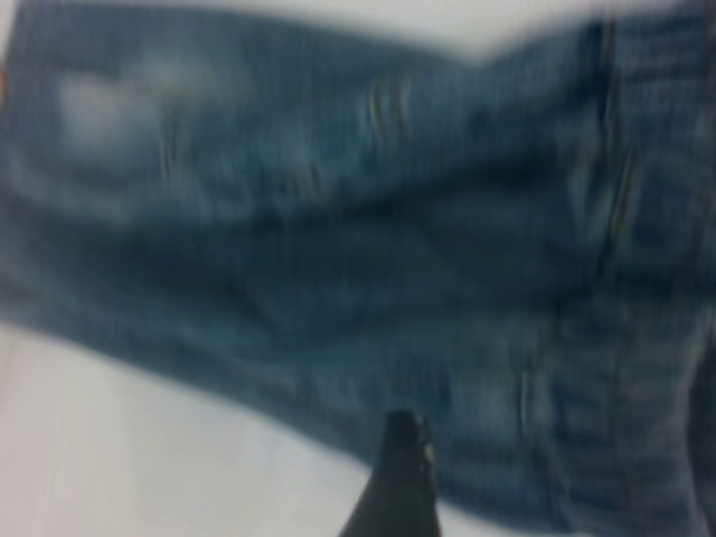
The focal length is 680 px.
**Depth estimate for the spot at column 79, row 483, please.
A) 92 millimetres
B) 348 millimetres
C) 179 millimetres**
B) 348 millimetres

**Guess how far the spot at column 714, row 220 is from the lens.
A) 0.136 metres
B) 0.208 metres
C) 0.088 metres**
B) 0.208 metres

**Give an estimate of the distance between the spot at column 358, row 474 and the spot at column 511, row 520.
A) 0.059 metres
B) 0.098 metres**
A) 0.059 metres

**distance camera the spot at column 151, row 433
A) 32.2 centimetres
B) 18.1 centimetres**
A) 32.2 centimetres

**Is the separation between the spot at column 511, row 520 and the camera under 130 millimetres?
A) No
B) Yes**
A) No

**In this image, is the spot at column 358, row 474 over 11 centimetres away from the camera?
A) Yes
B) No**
A) Yes

